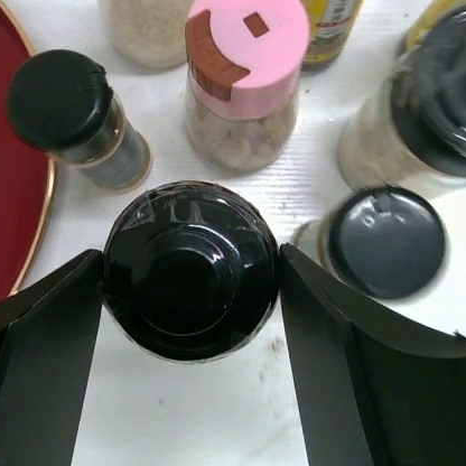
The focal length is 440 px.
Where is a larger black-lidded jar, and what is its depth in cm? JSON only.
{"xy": [193, 252], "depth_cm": 12.3}
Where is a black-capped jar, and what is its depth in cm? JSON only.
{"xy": [65, 112], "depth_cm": 16.4}
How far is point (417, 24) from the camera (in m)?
0.248
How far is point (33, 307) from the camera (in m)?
0.093
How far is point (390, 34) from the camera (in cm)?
27.2
